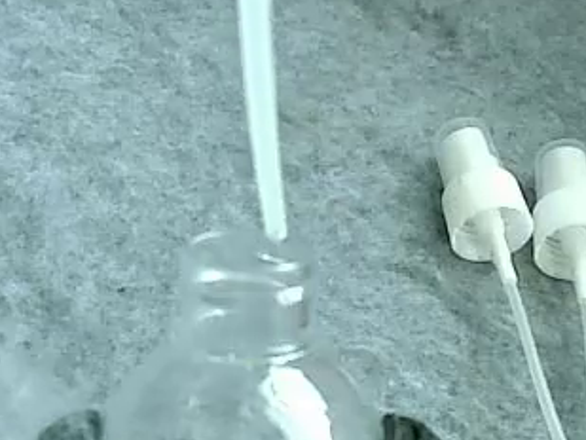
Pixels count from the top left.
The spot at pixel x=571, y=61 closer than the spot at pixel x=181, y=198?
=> no
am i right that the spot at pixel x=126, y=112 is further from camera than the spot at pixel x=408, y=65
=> no
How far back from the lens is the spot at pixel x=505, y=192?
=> That's 23.9 cm.
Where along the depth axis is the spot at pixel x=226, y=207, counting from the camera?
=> Estimated at 24.4 cm.
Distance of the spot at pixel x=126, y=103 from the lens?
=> About 26.5 cm from the camera.
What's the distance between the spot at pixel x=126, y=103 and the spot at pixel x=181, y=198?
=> It comes to 4.1 cm.
